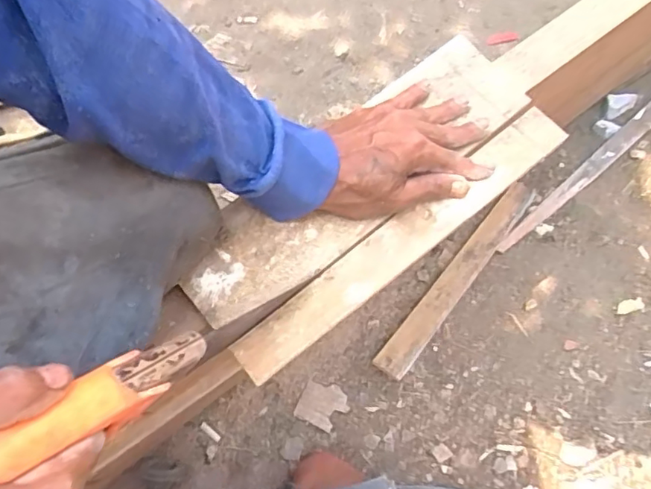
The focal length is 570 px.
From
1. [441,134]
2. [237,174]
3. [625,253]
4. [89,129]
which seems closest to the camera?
[89,129]

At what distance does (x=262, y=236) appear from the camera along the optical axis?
47.3 centimetres

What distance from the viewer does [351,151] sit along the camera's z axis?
1.466ft

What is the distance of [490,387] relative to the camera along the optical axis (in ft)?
2.398

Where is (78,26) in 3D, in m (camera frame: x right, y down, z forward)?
(-0.118, -0.104, 0.275)

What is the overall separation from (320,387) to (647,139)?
1.983 feet

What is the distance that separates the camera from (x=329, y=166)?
1.450 ft

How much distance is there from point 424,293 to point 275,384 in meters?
0.229

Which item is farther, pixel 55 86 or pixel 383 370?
pixel 383 370

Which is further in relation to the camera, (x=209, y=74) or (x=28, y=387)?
(x=209, y=74)

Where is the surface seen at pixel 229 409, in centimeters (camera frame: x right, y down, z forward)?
(-12.1, 20.7, 71.9)

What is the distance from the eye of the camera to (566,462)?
696 mm

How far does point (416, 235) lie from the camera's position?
1.571ft

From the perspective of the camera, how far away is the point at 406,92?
51.3cm

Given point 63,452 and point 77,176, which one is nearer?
point 63,452

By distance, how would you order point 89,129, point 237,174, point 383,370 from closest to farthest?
point 89,129 < point 237,174 < point 383,370

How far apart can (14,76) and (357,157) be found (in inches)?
9.66

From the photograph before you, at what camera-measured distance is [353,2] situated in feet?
3.075

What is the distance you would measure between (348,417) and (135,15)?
1.811ft

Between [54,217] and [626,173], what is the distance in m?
0.780

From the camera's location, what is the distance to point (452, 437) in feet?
2.300

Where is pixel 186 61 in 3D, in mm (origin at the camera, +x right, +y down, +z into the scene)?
(-80, -105, 331)

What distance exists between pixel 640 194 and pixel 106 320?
0.752 m
